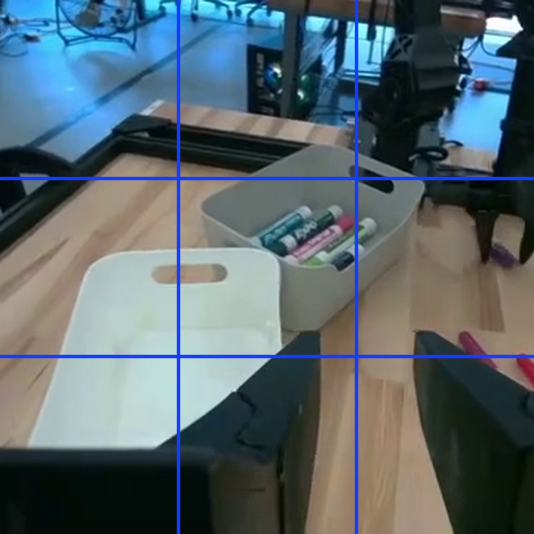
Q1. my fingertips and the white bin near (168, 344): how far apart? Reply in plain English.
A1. The distance from the fingertips to the white bin near (168, 344) is 324 mm.

